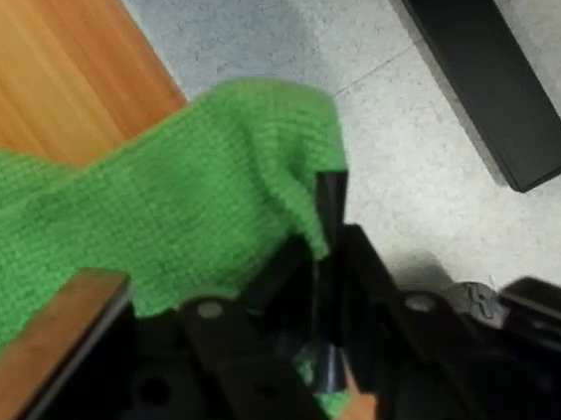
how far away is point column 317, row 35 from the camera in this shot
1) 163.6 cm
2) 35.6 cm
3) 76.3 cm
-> 3
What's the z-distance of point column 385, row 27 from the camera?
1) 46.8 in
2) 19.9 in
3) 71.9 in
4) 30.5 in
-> 4
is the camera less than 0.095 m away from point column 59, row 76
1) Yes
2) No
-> 2
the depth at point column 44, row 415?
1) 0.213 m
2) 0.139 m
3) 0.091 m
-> 3
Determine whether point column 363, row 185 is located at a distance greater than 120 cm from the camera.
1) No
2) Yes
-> 1
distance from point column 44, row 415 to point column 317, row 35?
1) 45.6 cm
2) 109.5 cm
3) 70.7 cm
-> 3
